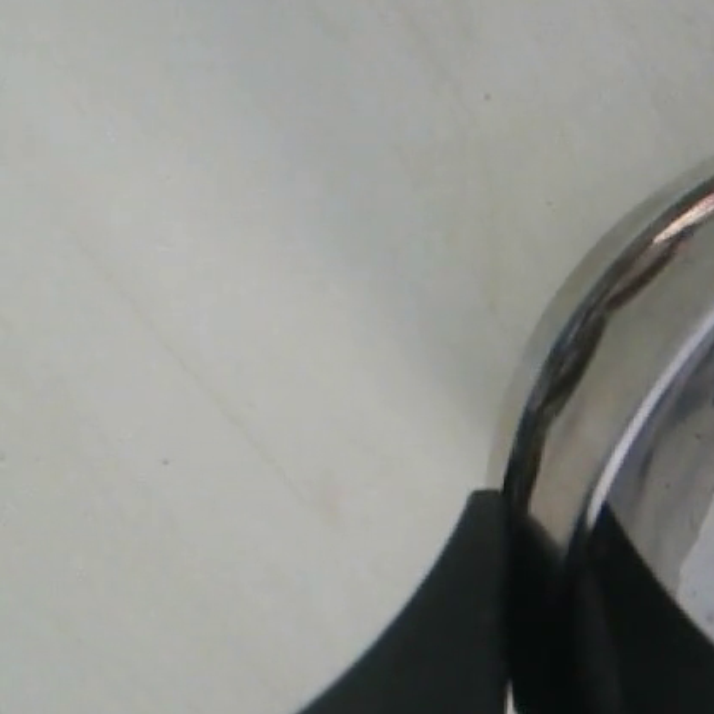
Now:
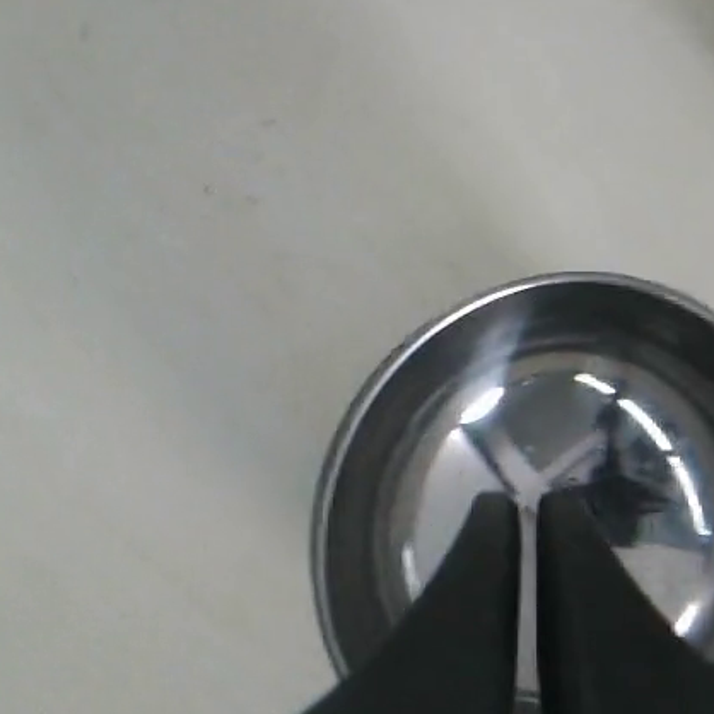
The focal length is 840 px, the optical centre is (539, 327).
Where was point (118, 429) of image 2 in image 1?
[195, 190]
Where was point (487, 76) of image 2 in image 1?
out of view
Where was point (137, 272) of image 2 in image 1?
out of view
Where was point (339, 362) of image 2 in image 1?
[539, 167]
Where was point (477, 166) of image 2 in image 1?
out of view
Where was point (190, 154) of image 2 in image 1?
out of view
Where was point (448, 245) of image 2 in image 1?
out of view
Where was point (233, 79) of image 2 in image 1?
out of view
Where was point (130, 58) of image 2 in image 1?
out of view
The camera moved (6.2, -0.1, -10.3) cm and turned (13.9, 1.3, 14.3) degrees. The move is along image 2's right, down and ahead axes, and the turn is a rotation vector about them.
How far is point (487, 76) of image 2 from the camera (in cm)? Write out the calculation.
Same point in image 1: out of view, so can't triangulate
Depth by eye ≈ 31.8 cm
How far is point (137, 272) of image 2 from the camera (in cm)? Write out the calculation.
Same point in image 1: out of view, so can't triangulate
Depth by eye ≈ 28.0 cm
